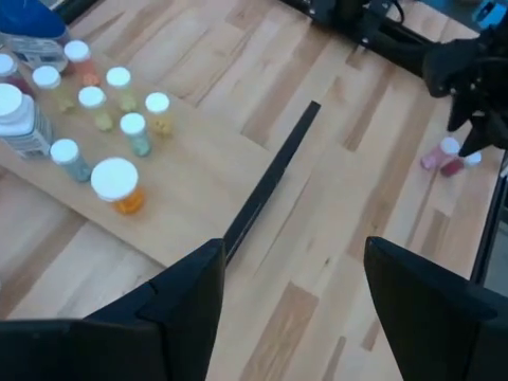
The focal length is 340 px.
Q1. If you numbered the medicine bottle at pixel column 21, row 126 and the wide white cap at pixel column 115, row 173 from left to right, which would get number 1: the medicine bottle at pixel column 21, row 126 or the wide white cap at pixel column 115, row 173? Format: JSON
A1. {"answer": "the medicine bottle"}

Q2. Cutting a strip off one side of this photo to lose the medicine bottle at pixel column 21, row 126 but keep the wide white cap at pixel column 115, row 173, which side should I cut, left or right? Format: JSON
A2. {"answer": "left"}

